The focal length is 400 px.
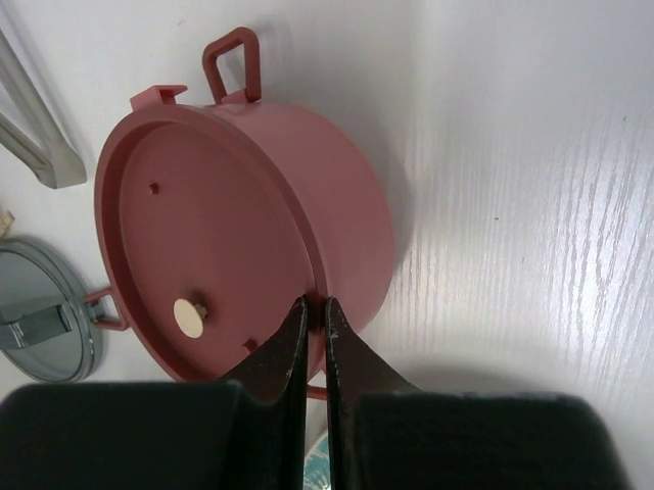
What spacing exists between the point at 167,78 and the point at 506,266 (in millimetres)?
227

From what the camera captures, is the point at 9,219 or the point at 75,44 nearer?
the point at 75,44

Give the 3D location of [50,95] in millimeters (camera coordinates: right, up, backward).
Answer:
(-198, 110, -283)

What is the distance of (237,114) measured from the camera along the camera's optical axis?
158 millimetres

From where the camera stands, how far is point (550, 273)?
202 millimetres

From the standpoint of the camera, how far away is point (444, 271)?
0.221 metres

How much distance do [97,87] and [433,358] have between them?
281 mm

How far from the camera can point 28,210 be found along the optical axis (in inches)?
13.05

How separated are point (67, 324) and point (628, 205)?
393 mm

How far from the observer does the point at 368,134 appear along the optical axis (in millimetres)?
212

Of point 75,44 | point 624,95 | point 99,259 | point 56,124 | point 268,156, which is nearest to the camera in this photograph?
point 268,156

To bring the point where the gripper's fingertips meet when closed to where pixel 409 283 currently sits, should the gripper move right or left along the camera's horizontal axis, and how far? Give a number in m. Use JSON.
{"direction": "right", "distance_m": 0.051}

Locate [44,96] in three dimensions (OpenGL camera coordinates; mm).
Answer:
(-204, 110, -286)

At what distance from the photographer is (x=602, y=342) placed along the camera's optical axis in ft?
0.665

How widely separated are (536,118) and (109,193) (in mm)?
206

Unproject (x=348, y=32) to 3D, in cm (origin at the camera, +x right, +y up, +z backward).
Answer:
(1.1, 10.9, -20.0)

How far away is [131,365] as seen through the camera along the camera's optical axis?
347mm

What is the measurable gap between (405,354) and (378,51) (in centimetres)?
17.2

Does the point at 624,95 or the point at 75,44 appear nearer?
the point at 624,95

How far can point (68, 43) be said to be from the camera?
0.264 metres

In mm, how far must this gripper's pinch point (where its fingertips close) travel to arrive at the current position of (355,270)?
27

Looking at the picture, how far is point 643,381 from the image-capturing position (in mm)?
201

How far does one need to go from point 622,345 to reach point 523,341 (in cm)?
4.5

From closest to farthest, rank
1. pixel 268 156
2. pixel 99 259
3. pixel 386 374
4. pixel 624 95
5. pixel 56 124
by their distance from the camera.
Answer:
pixel 386 374 → pixel 268 156 → pixel 624 95 → pixel 56 124 → pixel 99 259

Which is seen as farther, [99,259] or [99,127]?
[99,259]

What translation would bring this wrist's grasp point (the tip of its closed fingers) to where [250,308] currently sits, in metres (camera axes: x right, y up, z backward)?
(-0.030, -0.006, -0.026)

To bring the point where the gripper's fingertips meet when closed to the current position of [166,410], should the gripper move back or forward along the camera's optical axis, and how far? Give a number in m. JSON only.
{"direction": "back", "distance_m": 0.117}
